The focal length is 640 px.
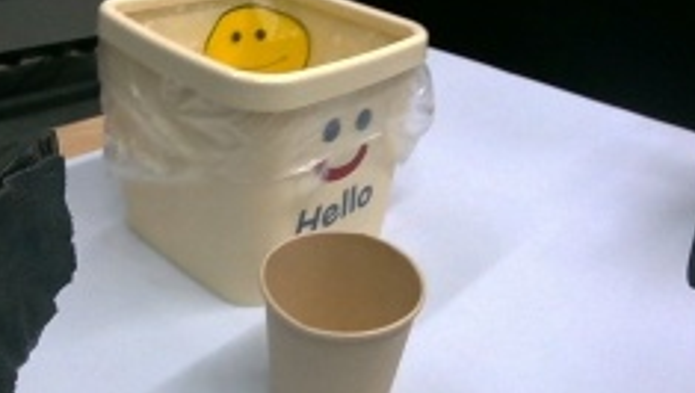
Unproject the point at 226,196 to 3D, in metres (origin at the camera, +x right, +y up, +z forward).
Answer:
(-0.066, 0.000, 0.349)

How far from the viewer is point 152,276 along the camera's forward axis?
397mm

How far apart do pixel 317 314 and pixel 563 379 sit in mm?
141

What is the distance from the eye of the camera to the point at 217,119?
12.64 inches

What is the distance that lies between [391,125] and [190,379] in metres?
0.185

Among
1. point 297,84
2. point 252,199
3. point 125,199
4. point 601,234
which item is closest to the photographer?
point 297,84

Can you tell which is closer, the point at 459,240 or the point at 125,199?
the point at 125,199

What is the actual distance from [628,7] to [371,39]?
32.65 inches

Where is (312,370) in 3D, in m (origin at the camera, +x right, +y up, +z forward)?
(-0.015, -0.071, 0.269)

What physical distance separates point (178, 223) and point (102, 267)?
59 millimetres

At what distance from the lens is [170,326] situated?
1.191 feet

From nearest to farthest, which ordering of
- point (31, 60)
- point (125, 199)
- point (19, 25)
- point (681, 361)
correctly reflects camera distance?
point (681, 361) < point (125, 199) < point (19, 25) < point (31, 60)

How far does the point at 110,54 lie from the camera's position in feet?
1.202

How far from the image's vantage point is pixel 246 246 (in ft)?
1.185

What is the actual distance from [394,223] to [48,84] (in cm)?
206.6

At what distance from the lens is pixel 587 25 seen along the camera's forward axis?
1.140 m

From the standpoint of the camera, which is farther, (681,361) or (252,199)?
(681,361)

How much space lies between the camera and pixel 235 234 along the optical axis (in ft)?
1.183

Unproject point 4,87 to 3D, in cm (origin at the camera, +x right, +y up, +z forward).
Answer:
(-118.4, 37.6, 213.2)

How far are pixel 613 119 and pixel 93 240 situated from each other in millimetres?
549

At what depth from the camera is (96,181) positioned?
0.482m

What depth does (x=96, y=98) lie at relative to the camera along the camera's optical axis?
2134 mm

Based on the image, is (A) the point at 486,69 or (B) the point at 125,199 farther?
(A) the point at 486,69
